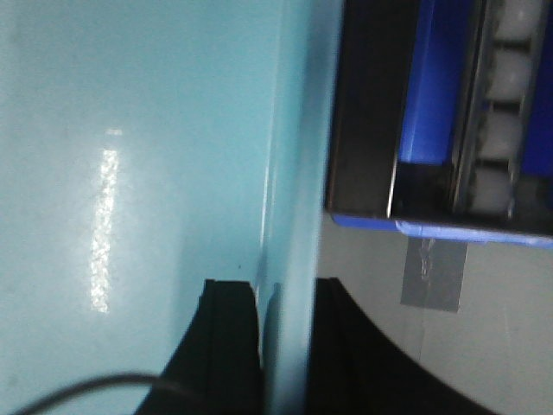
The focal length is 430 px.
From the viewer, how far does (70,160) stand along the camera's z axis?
7.35 inches

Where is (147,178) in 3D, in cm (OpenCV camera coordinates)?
(-5.6, -0.7, 18.7)

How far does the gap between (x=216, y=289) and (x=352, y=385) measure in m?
0.045

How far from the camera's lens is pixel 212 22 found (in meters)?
0.188

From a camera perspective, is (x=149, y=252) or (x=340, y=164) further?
(x=340, y=164)

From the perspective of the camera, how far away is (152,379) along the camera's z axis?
203 millimetres

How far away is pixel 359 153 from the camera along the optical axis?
0.250 metres

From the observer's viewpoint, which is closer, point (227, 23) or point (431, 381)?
point (431, 381)

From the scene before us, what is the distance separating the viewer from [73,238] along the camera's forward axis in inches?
7.43

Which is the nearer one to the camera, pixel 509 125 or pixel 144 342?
pixel 144 342

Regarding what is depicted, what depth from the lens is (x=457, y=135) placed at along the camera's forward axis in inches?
10.87

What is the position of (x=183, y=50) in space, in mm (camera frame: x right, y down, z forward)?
(-40, -63, 187)

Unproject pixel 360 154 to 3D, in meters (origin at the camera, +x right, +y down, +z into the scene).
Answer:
(0.050, -0.023, 0.250)

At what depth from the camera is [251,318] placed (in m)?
0.095

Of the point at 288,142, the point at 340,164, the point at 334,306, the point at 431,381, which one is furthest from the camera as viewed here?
the point at 340,164

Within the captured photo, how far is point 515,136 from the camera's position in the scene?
0.911 ft

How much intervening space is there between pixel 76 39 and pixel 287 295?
0.519 ft

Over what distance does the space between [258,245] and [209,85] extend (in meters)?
0.075

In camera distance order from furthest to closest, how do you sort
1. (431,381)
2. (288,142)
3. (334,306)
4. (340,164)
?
(340,164), (288,142), (334,306), (431,381)

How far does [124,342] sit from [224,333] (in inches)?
4.95

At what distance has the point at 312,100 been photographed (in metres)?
0.100

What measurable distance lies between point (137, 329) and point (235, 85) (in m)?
0.118
